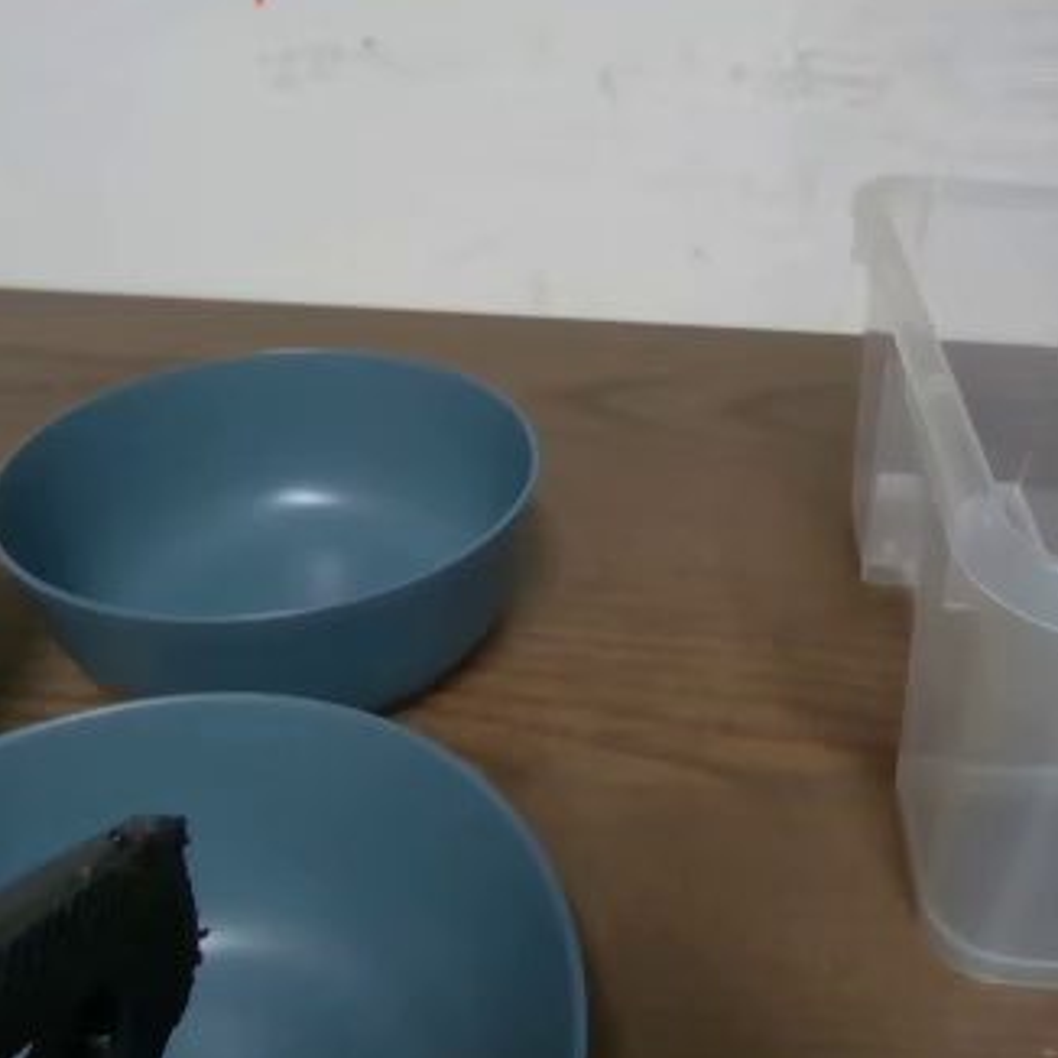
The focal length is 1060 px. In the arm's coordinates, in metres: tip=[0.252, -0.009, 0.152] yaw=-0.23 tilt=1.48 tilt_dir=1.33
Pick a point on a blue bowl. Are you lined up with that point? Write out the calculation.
Blue bowl: at (280, 877)
Going straight down, the gripper lands: below the image
Error right in the image ≈ -0.085 m
Error up in the image ≈ 0.109 m
Image right, in the arm's axes = (cos(yaw), sin(yaw)) = (cos(-0.23), sin(-0.23)) = (0.974, -0.228)
Image up, in the arm's axes = (-sin(yaw), cos(yaw)) = (0.228, 0.974)
Move = error right * image right + error up * image up = -0.085 * (0.974, -0.228) + 0.109 * (0.228, 0.974) = (-0.058, 0.126) m
Goal = tip + move = (0.252, -0.009) + (-0.058, 0.126) = (0.194, 0.117) m
Distance to move = sqrt((-0.058)^2 + 0.126^2) = 0.139 m
Lined up (within 0.02 m)? 0.139 >= 0.02, so no
